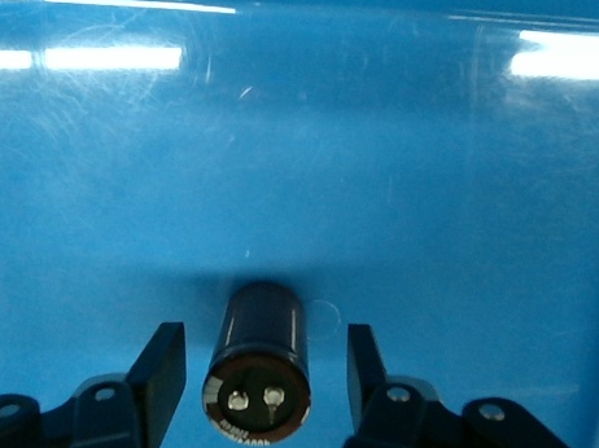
Input: To turn away from the blue tray near column 397, row 185, should the wrist camera pan left or right?
Output: left
Input: Splitting the image down the middle and listing items per half, on which half's list, right or left, does the blue tray near column 397, row 185 not appear?
Output: left
